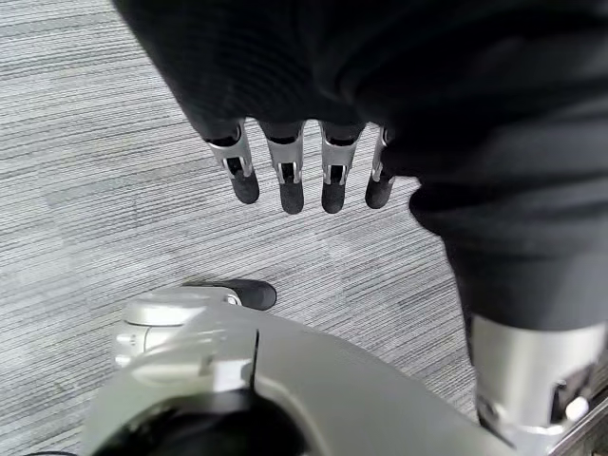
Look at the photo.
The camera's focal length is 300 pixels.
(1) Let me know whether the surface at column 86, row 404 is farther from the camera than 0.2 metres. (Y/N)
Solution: Y.
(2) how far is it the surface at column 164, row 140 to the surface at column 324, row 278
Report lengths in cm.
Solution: Around 39.4 centimetres.
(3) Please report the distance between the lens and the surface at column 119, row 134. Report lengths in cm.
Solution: About 52.4 centimetres from the camera.
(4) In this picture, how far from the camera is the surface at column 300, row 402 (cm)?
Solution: It's 9.6 centimetres away.
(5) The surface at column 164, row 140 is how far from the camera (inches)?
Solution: The depth is 21.4 inches.
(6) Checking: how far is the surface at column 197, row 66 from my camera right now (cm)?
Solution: Roughly 6.7 centimetres.
